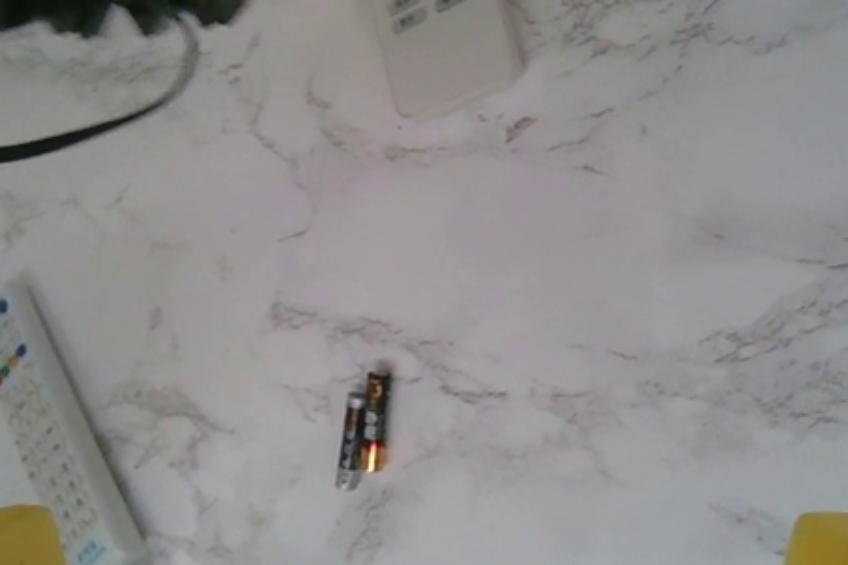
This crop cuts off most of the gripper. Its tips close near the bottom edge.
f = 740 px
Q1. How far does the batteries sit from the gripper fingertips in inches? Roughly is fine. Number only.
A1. 9

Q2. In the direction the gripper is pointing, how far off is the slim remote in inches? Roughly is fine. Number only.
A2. 10

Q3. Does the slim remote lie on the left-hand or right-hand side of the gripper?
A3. left

